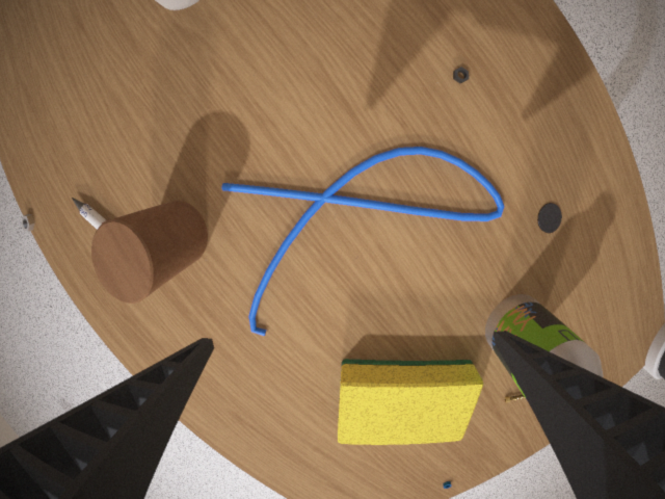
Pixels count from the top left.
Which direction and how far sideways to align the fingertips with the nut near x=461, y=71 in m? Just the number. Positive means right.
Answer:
0.072
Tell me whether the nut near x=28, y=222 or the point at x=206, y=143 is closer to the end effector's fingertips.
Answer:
point at x=206, y=143
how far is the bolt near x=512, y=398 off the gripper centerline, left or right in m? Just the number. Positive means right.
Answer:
0.152
